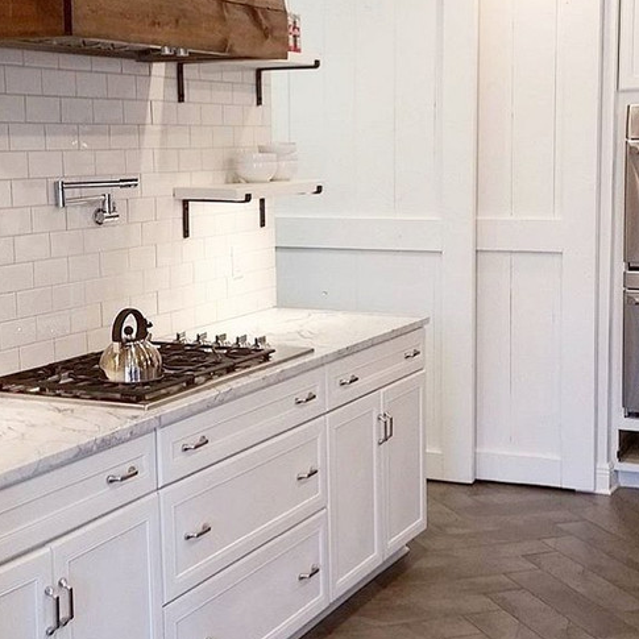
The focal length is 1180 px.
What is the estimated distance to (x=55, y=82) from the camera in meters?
3.27

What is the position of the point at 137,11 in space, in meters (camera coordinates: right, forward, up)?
(-0.45, 2.94, 0.77)

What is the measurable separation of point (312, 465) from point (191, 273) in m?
0.85

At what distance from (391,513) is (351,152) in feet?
5.92

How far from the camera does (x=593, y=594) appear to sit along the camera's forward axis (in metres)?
3.90

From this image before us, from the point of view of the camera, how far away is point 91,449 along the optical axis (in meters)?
2.51

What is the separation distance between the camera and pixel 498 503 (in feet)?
16.0

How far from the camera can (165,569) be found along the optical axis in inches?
111

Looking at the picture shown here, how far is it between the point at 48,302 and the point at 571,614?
1.89m

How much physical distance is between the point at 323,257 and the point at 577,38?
4.75 ft

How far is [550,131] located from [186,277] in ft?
5.87

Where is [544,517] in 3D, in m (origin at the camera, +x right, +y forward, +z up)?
(0.90, 4.70, -0.79)

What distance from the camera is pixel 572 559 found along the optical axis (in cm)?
423

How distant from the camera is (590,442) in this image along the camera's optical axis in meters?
4.95

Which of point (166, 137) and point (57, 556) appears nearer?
point (57, 556)

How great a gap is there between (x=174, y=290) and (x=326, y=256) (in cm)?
153

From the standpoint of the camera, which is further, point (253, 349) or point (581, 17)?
point (581, 17)

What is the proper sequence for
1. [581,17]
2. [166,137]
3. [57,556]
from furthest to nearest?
[581,17] → [166,137] → [57,556]

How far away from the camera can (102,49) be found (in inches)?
129

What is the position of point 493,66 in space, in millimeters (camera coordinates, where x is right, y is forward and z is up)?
(728, 4918, 1059)

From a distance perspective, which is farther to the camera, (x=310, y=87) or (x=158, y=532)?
(x=310, y=87)

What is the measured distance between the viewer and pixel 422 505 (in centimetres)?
428

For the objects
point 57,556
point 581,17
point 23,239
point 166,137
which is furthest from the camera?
point 581,17
